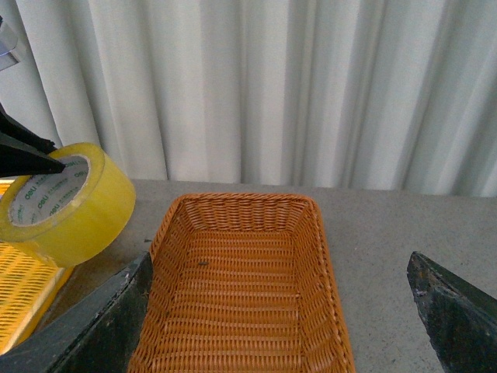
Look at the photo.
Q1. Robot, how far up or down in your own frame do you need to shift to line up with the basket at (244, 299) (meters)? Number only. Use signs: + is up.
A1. -0.265

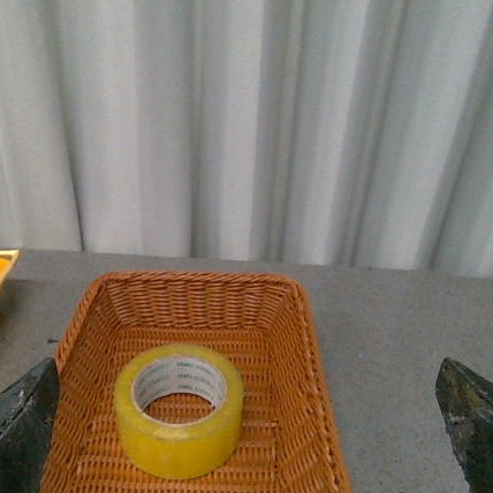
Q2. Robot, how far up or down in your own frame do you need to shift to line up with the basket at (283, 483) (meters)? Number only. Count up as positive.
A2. -0.266

